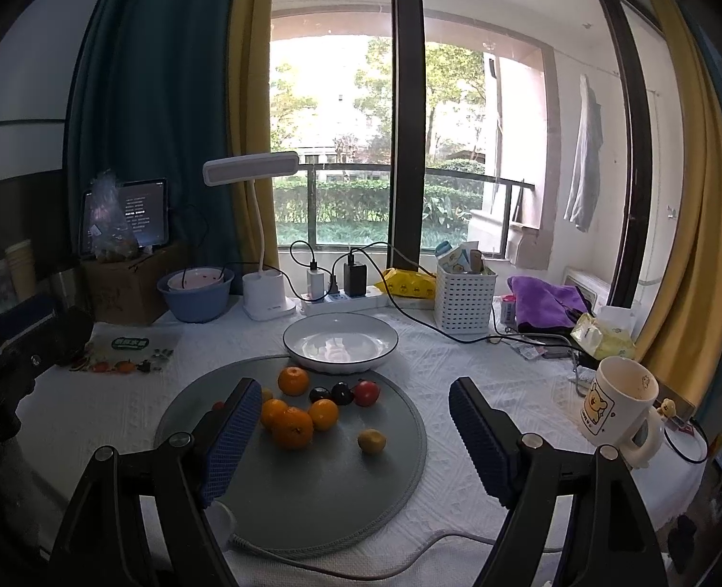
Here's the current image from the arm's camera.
How much distance separates the camera from the spot at pixel [545, 400]?
Options: 182 millimetres | 101 millimetres | 325 millimetres | 582 millimetres
Answer: 325 millimetres
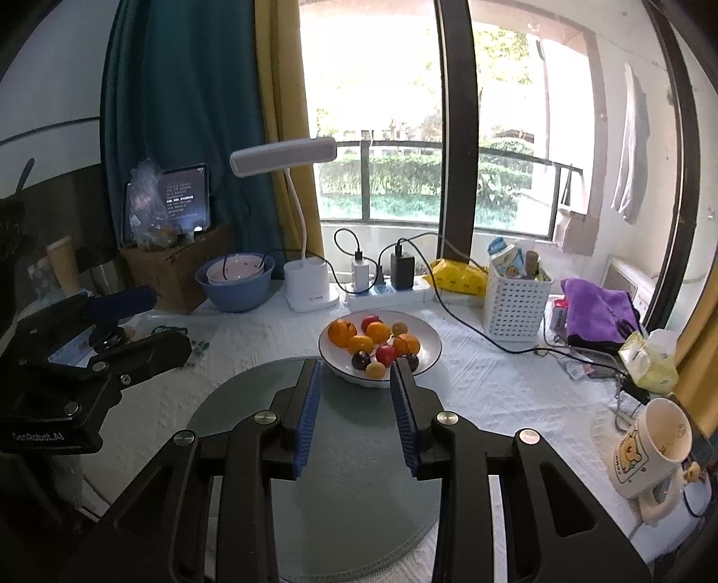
How much distance separates the camera from the spot at pixel [440, 389]?
Options: 158 millimetres | 341 millimetres | 232 millimetres | 108 millimetres
Answer: 341 millimetres
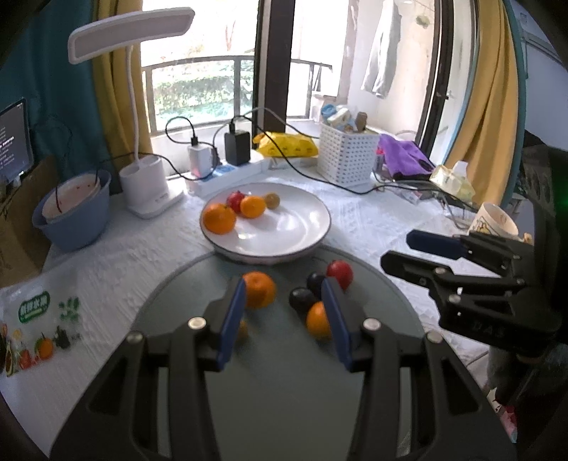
How much distance separates the camera from the spot at pixel [174, 295]?
Options: 48 millimetres | 102 millimetres | 23 millimetres | 213 millimetres
Answer: 213 millimetres
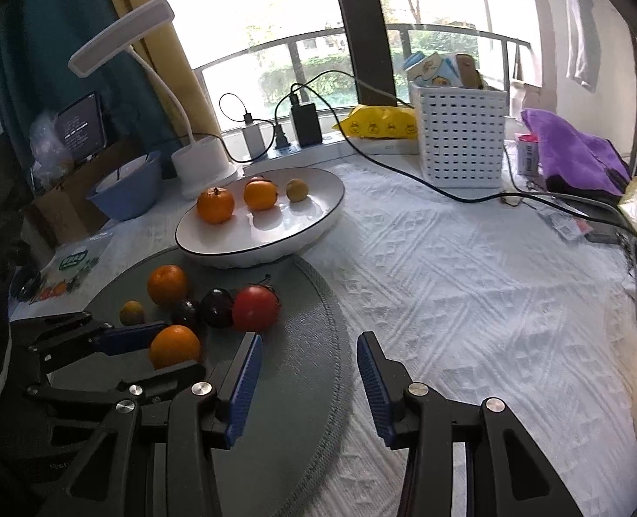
How much distance separates the camera from the spot at pixel [532, 321]?
Options: 85 millimetres | 132 millimetres
Answer: 132 millimetres
